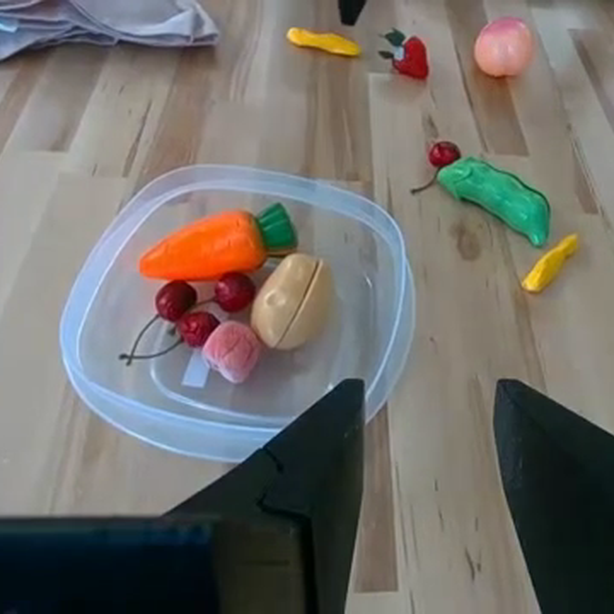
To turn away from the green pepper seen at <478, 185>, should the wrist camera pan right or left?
left
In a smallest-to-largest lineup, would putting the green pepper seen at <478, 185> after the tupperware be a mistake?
yes
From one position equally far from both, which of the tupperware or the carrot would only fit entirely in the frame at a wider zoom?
the tupperware
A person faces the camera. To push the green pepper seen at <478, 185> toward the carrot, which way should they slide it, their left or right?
right
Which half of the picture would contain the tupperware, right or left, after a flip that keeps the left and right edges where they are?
left
